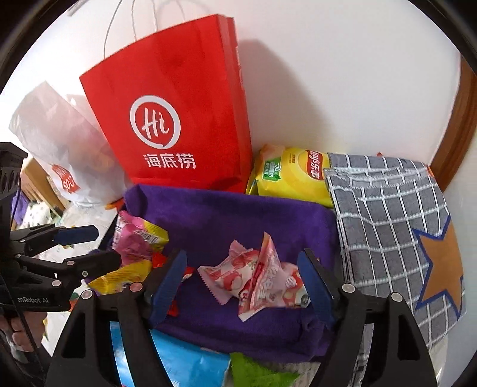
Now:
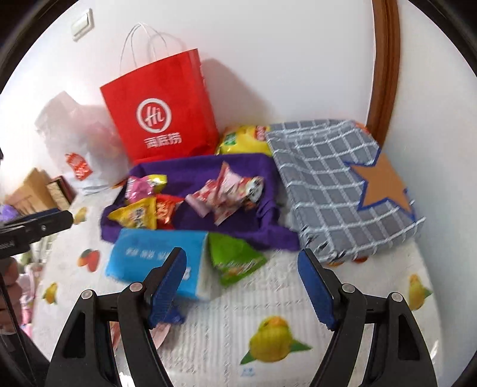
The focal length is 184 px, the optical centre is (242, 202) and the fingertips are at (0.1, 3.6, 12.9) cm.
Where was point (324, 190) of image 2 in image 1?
[390, 282]
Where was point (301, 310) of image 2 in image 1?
out of view
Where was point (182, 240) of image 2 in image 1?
[194, 370]
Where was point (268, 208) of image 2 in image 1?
[319, 326]
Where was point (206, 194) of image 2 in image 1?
[229, 278]
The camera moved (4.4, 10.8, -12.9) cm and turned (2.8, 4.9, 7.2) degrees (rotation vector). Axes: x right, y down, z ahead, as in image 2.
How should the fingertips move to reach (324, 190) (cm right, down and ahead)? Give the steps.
Match in image 1: (390, 282)
Lens distortion: too large to triangulate
Depth by eye ~ 30.1 cm
Right of the camera ~ 14.4 cm
Down from the camera ~ -2.2 cm
Offset = (right, down, depth) - fingertips = (14.4, -2.2, 30.1) - (0.1, 3.6, 12.9) = (14.3, -5.8, 17.2) cm
Between the fingers? no
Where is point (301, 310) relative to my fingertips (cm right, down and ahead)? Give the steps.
Match in image 1: out of view, so can't triangulate
Depth by eye ~ 20.1 cm
Right of the camera ~ 7.8 cm
Down from the camera ~ 14.1 cm
Offset = (right, down, depth) - fingertips = (7.8, 14.1, 20.1) - (0.1, 3.6, 12.9) = (7.7, 10.5, 7.2) cm
Between the fingers? no
